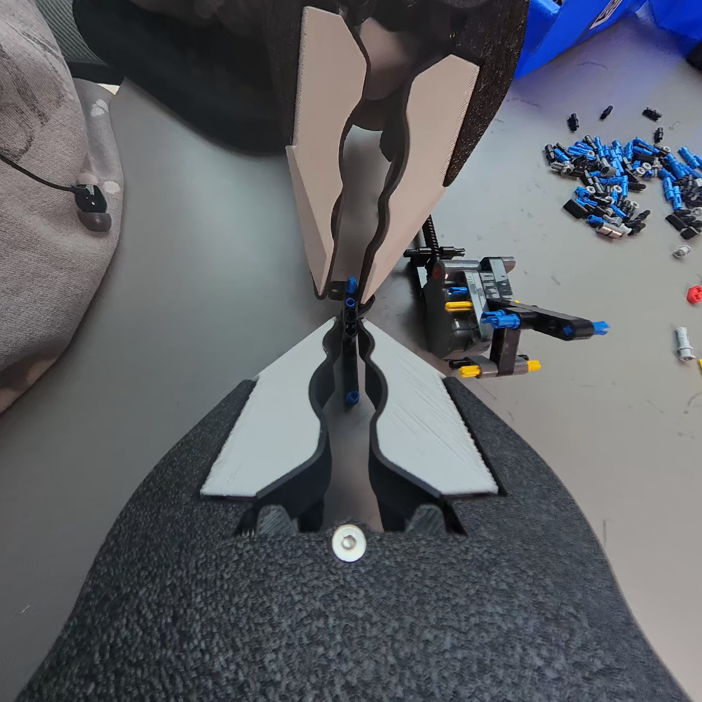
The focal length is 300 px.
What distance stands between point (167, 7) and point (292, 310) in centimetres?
20.8

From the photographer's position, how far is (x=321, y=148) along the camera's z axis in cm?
11.9

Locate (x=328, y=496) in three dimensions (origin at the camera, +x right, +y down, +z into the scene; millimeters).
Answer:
(-11, 71, 145)

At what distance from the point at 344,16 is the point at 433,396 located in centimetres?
14.0

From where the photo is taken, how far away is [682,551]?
0.538 feet

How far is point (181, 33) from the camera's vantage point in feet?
0.635

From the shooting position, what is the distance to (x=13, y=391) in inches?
5.16

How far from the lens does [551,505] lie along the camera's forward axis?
61mm

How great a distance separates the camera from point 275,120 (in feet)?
0.637

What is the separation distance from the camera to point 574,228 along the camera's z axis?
0.229m

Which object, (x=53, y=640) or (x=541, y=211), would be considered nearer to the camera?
(x=53, y=640)

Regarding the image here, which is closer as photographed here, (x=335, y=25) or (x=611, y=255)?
(x=335, y=25)

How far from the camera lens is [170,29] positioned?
0.193 meters

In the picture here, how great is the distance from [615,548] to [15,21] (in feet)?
1.256

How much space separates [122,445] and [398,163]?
0.177 meters

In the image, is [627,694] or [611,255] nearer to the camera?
[627,694]

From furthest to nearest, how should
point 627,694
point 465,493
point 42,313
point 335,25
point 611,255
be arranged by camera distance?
point 611,255 → point 42,313 → point 335,25 → point 465,493 → point 627,694

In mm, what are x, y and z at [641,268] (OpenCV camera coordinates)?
(223, -63, 228)

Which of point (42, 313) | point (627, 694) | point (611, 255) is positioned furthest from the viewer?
point (611, 255)

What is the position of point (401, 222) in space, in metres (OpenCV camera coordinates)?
(0.023, -0.057, 0.134)

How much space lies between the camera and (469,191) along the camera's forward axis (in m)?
0.224

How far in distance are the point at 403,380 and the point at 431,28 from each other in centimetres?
12.8

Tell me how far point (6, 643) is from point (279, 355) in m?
0.148
